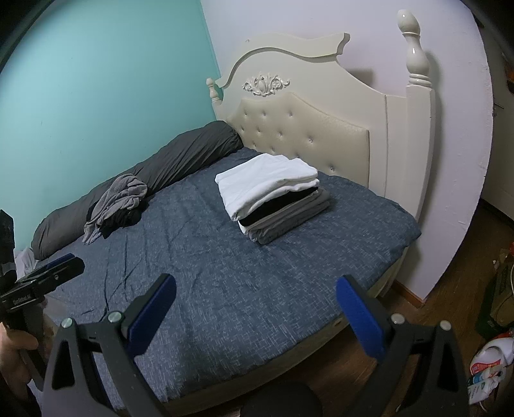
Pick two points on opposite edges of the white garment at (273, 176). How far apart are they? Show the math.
Physical size ≈ 25.0 cm
Edges: (222, 199), (305, 163)
Apparent size = sqrt((305 - 222)^2 + (199 - 163)^2) = 90 px
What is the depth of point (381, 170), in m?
0.51
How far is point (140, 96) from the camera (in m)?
1.04
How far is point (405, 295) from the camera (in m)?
0.67
